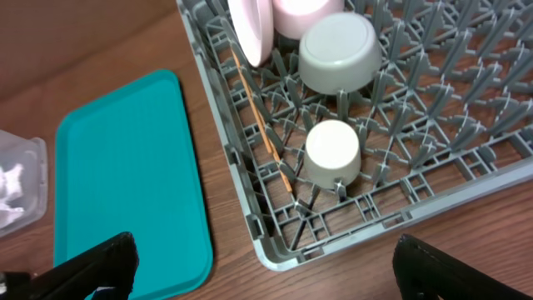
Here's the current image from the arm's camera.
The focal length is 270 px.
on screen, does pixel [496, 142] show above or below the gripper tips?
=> above
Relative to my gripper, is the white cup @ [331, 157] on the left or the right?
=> right
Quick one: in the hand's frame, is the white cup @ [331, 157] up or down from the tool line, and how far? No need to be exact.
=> down 6 cm
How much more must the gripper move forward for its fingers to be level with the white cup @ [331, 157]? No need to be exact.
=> 19 cm
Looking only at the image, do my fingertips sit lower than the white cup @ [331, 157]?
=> yes
